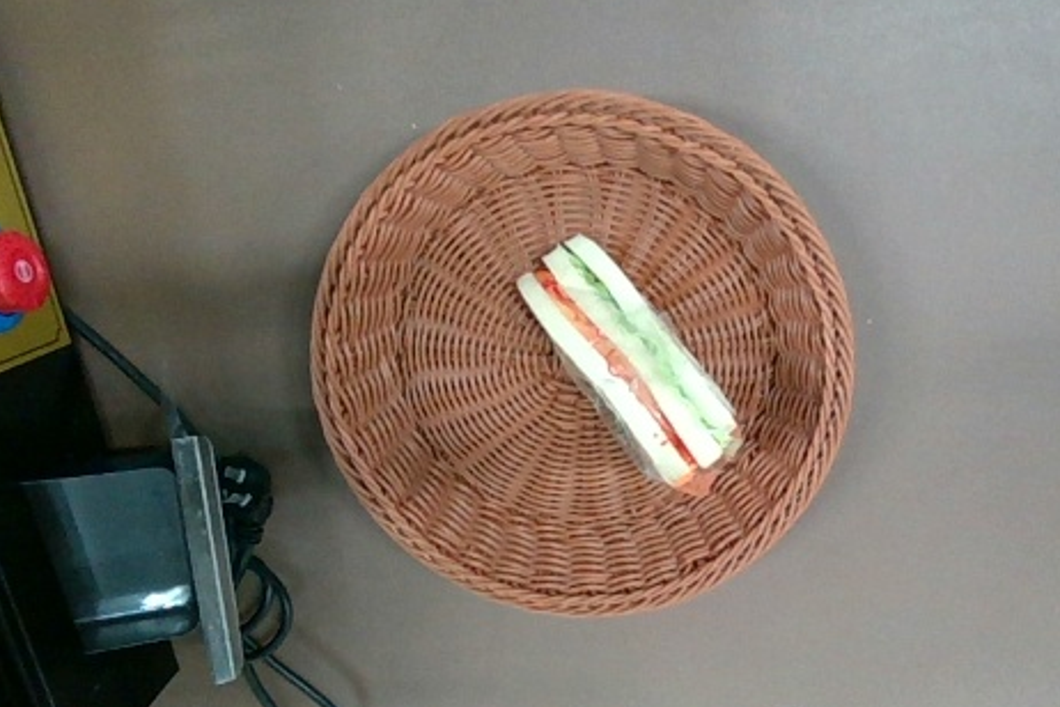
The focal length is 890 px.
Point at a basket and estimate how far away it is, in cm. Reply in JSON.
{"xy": [421, 434], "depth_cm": 53.3}
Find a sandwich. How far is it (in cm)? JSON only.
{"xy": [634, 366], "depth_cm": 43.7}
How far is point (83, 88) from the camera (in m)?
0.483
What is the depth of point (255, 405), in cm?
54.3
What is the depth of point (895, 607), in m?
0.587
